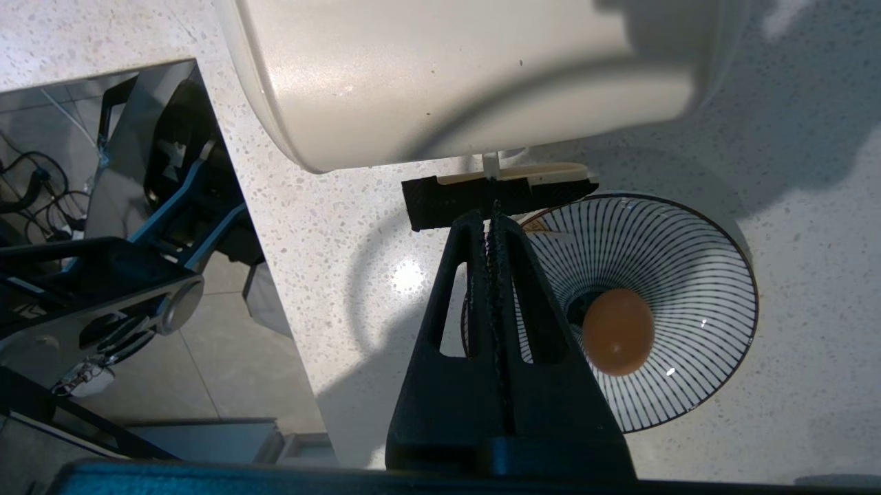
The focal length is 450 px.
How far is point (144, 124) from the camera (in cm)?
93.4
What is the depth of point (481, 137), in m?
0.114
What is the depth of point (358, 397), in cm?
37.6
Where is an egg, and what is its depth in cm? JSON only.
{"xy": [619, 322], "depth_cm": 25.0}
